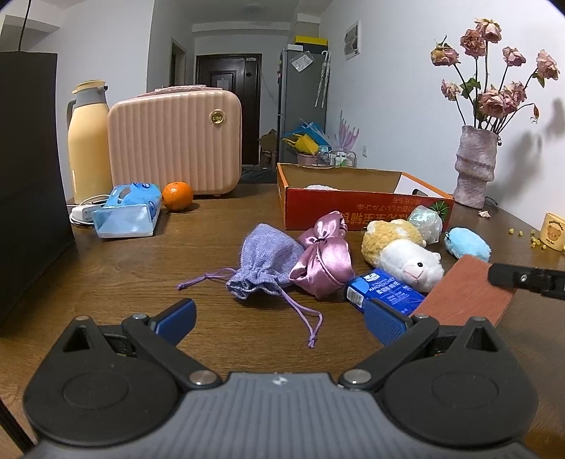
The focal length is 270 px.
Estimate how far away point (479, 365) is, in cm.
5.2
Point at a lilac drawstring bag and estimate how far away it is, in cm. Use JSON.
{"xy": [269, 254], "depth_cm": 27.2}
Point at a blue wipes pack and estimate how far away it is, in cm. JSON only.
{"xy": [132, 208], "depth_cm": 35.7}
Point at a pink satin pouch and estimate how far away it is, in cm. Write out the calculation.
Location: (322, 270)
Opposite edges: (290, 273), (348, 244)
Size in pixels = sqrt((348 - 290)^2 + (273 - 244)^2) = 65 px
Actual size ≈ 6.6 cm
Depth = focal length * actual size / size in pixels = 270 * 6.6 / 65 = 27.4 cm
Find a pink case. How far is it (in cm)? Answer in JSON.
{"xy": [177, 134], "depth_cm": 48.5}
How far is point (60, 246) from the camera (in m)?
0.31
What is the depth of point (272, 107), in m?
4.36
